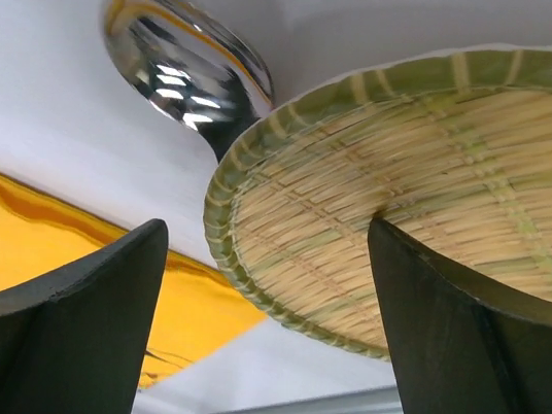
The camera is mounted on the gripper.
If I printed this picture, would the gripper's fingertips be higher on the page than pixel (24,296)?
Yes.
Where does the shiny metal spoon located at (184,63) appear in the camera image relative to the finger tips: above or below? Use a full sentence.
In the camera image, the shiny metal spoon located at (184,63) is above the finger tips.
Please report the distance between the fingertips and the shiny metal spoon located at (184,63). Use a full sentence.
The shiny metal spoon located at (184,63) is located 2.6 inches from the end effector's fingertips.
